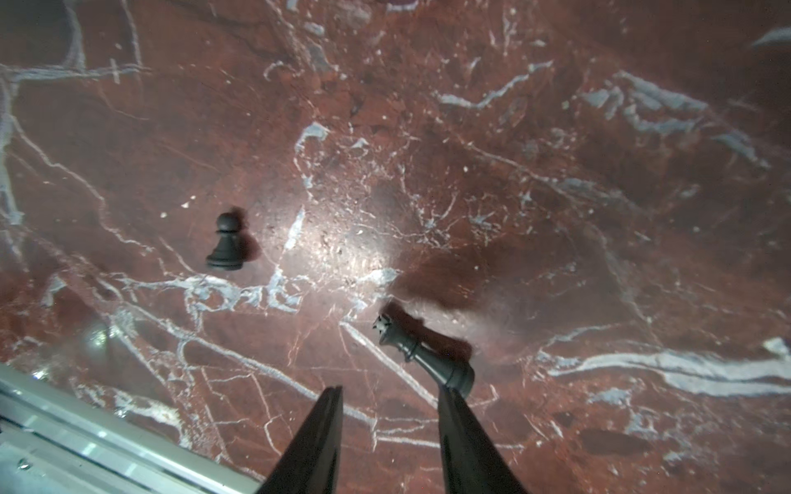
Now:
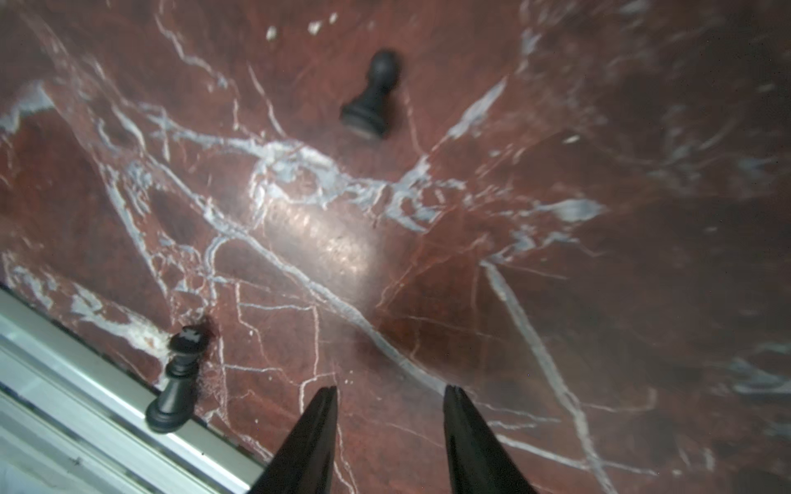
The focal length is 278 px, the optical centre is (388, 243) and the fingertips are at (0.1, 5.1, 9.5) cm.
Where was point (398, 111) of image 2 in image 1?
[250, 241]
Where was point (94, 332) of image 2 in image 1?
[134, 417]
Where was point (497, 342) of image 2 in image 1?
[373, 373]
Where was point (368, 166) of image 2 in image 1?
[247, 279]
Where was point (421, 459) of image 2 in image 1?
[360, 464]
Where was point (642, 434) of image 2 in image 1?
[499, 419]
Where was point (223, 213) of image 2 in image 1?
[178, 326]
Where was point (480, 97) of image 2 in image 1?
[294, 221]
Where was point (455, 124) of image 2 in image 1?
[286, 240]
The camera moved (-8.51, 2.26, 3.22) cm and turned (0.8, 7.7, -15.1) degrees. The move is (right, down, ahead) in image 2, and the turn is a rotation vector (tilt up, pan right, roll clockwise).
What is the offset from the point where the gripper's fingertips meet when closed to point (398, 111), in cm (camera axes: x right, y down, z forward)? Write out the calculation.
In image 1: (250, 241)
Lens distortion: small
Corrected for the turn = (250, 241) rotated by (-0.8, -7.7, 15.1) degrees = (206, 201)
Disparity in x = 206 - 398 = -192 px
Pixels from centre = 206 - 388 = -182 px
Depth = (focal length · move right - pixels from centre · move ahead) / disparity = (278 · (-8.51) - (-182) · 3.22) / (-192) = (-2365.78 - (-586.04)) / (-192) = -1779.74 / (-192) = 9.3 cm
Right of the camera ≈ 0.4 cm
Down from the camera ≈ -4.1 cm
Offset = (right, down, depth) - fingertips = (0.4, -4.1, 9.3) - (0.1, 5.1, 9.5) = (0.3, -9.2, -0.2) cm
Would closing now pinch that exact spot? no
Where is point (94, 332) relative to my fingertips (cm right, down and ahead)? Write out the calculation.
In image 1: (134, 417)
Lens distortion: small
Corrected for the turn = (134, 417) rotated by (-0.8, -7.7, 15.1) degrees = (6, 361)
Disparity in x = 6 - 94 = -88 px
Pixels from centre = 6 - 388 = -382 px
Depth = (focal length · move right - pixels from centre · move ahead) / disparity = (278 · (-8.51) - (-382) · 3.22) / (-88) = (-2365.78 - (-1230.04)) / (-88) = -1135.74 / (-88) = 12.9 cm
Right of the camera ≈ -13.7 cm
Down from the camera ≈ 3.9 cm
Offset = (right, down, depth) - fingertips = (-13.7, 3.9, 12.9) - (0.1, 5.1, 9.5) = (-13.8, -1.2, 3.4) cm
Would closing now pinch that exact spot? no
